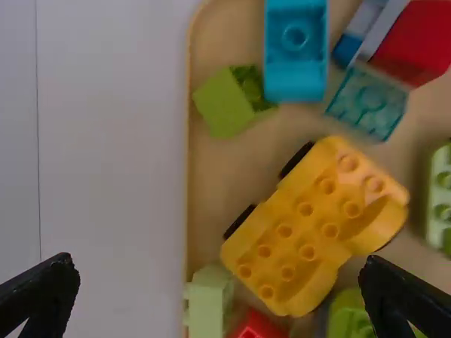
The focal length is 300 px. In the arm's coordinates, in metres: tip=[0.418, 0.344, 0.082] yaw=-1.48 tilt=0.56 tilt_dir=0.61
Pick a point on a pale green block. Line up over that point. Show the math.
Pale green block: at (207, 305)
Going straight down, the gripper lands at: (255, 229)
Offset right in the image ~ -0.028 m
Offset up in the image ~ -0.045 m
Image right, in the arm's axes = (cos(yaw), sin(yaw)) = (cos(-1.48), sin(-1.48)) = (0.091, -0.996)
Image up, in the arm's axes = (-sin(yaw), cos(yaw)) = (0.996, 0.091)
Move = offset right * image right + offset up * image up = -0.028 * (0.091, -0.996) + (-0.045) * (0.996, 0.091) = (-0.047, 0.024) m
Target = tip + move = (0.418, 0.344) + (-0.047, 0.024) = (0.371, 0.368) m
Length of the move = sqrt((-0.047)**2 + 0.024**2) = 0.053 m
Lined up before the move (within 0.02 m)? 0.053 >= 0.02, so no
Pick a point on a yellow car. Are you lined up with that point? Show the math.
Yellow car: at (308, 222)
Going straight down, the gripper lands at: (255, 229)
Offset right in the image ~ 0.028 m
Offset up in the image ~ 0.005 m
Image right, in the arm's axes = (cos(yaw), sin(yaw)) = (cos(-1.48), sin(-1.48)) = (0.091, -0.996)
Image up, in the arm's axes = (-sin(yaw), cos(yaw)) = (0.996, 0.091)
Move = offset right * image right + offset up * image up = 0.028 * (0.091, -0.996) + 0.005 * (0.996, 0.091) = (0.008, -0.027) m
Target = tip + move = (0.418, 0.344) + (0.008, -0.027) = (0.426, 0.317) m
Length of the move = sqrt(0.008**2 + (-0.027)**2) = 0.028 m
Lined up (within 0.02 m)? 0.028 >= 0.02, so no
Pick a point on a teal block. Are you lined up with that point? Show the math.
Teal block: at (368, 100)
Going straight down, the gripper lands at: (255, 229)
Offset right in the image ~ 0.058 m
Offset up in the image ~ 0.069 m
Image right, in the arm's axes = (cos(yaw), sin(yaw)) = (cos(-1.48), sin(-1.48)) = (0.091, -0.996)
Image up, in the arm's axes = (-sin(yaw), cos(yaw)) = (0.996, 0.091)
Move = offset right * image right + offset up * image up = 0.058 * (0.091, -0.996) + 0.069 * (0.996, 0.091) = (0.074, -0.051) m
Target = tip + move = (0.418, 0.344) + (0.074, -0.051) = (0.492, 0.293) m
Length of the move = sqrt(0.074**2 + (-0.051)**2) = 0.090 m
Lined up (within 0.02 m)? 0.090 >= 0.02, so no
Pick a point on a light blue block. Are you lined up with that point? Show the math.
Light blue block: at (296, 44)
Going straight down, the gripper lands at: (255, 229)
Offset right in the image ~ 0.022 m
Offset up in the image ~ 0.101 m
Image right, in the arm's axes = (cos(yaw), sin(yaw)) = (cos(-1.48), sin(-1.48)) = (0.091, -0.996)
Image up, in the arm's axes = (-sin(yaw), cos(yaw)) = (0.996, 0.091)
Move = offset right * image right + offset up * image up = 0.022 * (0.091, -0.996) + 0.101 * (0.996, 0.091) = (0.103, -0.013) m
Target = tip + move = (0.418, 0.344) + (0.103, -0.013) = (0.521, 0.331) m
Length of the move = sqrt(0.103**2 + (-0.013)**2) = 0.104 m
Lined up (within 0.02 m)? 0.104 >= 0.02, so no
